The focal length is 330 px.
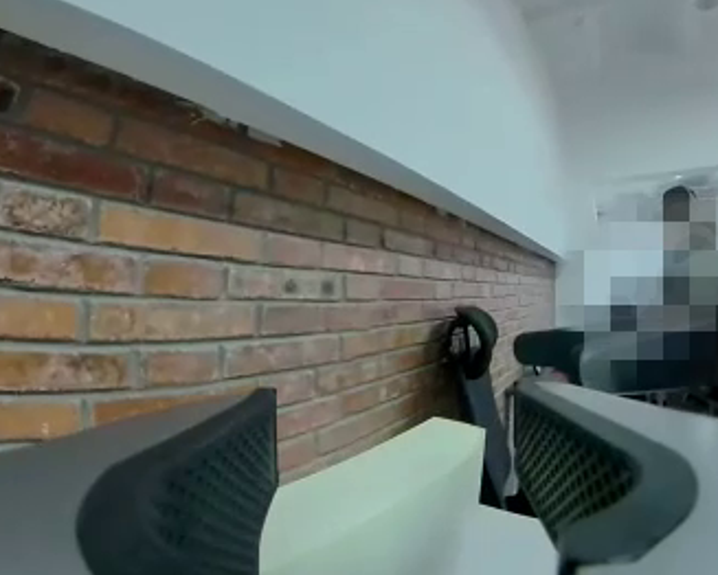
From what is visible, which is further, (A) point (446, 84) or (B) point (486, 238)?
(B) point (486, 238)

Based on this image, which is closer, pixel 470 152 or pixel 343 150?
pixel 343 150

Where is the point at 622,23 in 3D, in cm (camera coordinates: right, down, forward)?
(197.2, -194.4, 154.9)

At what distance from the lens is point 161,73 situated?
312mm

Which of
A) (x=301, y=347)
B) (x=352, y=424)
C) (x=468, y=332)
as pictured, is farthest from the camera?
(x=468, y=332)

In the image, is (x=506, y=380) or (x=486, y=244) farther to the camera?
(x=506, y=380)

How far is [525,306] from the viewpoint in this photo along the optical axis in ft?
5.662

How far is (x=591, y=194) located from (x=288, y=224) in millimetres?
2829

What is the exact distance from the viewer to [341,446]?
672mm

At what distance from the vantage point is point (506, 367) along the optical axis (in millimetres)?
1466

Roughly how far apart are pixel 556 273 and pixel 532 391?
9.370 ft

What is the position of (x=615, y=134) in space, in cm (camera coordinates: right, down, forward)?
(219.6, -125.2, 215.4)

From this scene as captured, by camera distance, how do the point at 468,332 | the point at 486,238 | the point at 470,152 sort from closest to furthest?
1. the point at 470,152
2. the point at 468,332
3. the point at 486,238

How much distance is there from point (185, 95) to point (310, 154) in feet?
0.862

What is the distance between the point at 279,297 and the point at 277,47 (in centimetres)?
38.1

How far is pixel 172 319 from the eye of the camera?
431 mm

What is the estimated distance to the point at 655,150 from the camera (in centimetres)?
196.6

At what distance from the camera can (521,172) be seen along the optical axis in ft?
3.937

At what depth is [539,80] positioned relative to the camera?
172.2 centimetres

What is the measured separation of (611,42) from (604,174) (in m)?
1.142

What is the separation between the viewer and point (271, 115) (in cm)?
41.2

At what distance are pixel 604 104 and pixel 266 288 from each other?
3221mm

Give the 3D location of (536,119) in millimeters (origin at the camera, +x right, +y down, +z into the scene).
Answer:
(976, -910, 1518)
